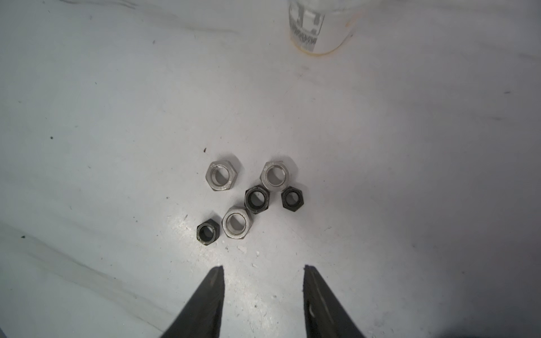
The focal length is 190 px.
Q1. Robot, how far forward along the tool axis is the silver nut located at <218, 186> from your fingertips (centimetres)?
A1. ~7.6 cm.

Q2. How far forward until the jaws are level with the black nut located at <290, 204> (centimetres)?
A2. ~6.6 cm.

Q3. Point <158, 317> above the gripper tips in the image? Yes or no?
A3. No.

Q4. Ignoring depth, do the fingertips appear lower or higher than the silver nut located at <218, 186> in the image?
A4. Lower.

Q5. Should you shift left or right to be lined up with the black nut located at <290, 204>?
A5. Right.

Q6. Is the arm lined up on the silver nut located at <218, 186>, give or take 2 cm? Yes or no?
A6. No.

